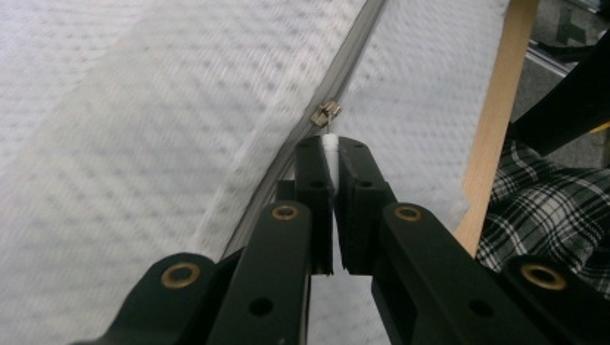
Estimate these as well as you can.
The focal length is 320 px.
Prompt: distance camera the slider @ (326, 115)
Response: approx. 14.2 cm

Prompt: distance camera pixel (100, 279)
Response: approx. 12.5 cm

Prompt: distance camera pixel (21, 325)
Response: approx. 11.7 cm

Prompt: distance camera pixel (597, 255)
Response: approx. 24.0 cm

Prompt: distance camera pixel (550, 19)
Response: approx. 111.4 cm

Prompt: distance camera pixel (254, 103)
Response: approx. 14.6 cm

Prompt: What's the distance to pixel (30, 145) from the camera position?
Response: approx. 13.0 cm

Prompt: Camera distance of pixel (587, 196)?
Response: approx. 24.2 cm

